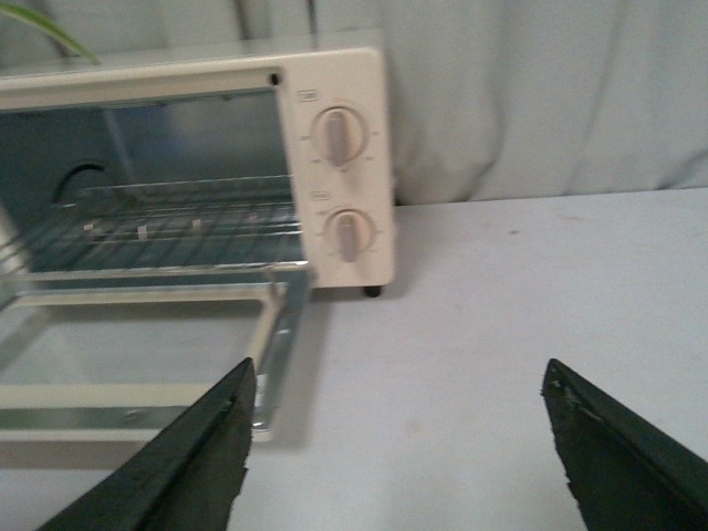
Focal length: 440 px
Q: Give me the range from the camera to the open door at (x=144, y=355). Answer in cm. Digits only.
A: 35
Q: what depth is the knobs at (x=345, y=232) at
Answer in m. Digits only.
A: 0.32
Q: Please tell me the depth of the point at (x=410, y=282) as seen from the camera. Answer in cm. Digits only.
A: 41
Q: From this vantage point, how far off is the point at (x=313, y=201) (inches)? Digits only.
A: 13
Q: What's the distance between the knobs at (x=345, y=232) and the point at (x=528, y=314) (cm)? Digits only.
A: 17
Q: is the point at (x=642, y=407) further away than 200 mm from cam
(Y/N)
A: Y
